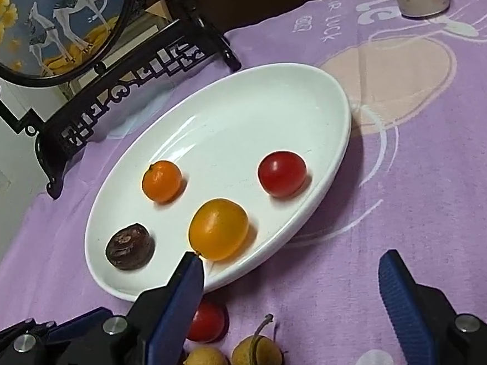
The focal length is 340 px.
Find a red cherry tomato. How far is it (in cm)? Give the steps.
Location: (281, 170)
Edges: (261, 184), (304, 163)
Size in the image = sqrt((304 - 261)^2 + (184 - 163)^2) = 48 px
True size ≈ 3.1 cm
Distance from the camera = focal length * true size / size in the image = 340 * 3.1 / 48 = 22.0 cm
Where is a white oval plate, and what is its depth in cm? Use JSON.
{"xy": [225, 127], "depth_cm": 34.2}
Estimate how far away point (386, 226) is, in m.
0.191
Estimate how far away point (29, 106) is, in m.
1.140
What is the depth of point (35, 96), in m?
1.168
